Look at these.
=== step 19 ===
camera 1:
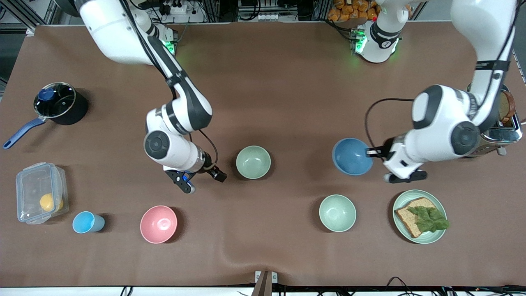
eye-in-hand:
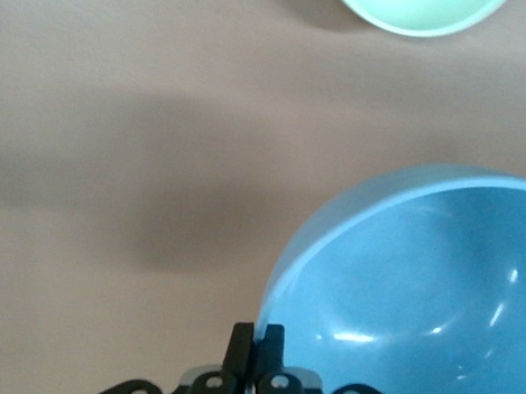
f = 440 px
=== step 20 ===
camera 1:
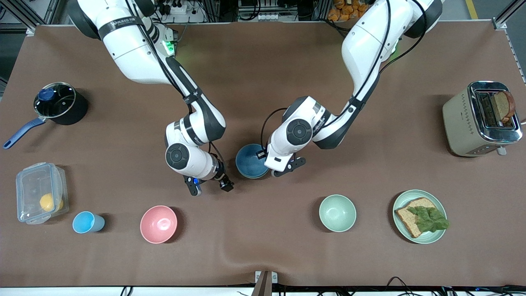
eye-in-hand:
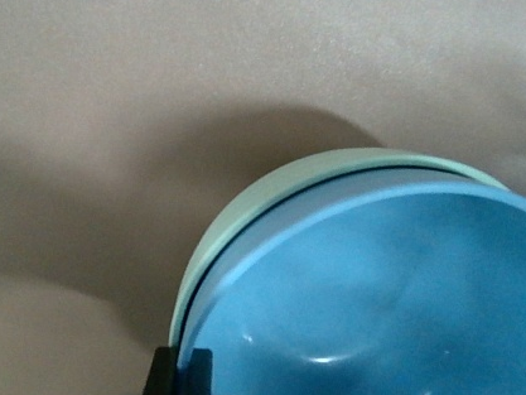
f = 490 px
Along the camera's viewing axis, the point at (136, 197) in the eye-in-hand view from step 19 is 33.0 cm out.
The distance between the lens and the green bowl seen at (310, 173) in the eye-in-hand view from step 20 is 15.3 cm.
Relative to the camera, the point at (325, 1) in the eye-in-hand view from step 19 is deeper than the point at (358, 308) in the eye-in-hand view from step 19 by 9.4 cm.
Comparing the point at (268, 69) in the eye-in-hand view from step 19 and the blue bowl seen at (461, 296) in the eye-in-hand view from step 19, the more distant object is the point at (268, 69) in the eye-in-hand view from step 19.
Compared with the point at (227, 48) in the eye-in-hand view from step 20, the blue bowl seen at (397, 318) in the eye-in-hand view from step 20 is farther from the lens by 2.7 cm.
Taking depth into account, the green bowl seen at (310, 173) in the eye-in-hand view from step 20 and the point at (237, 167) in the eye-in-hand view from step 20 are 4.8 cm apart.
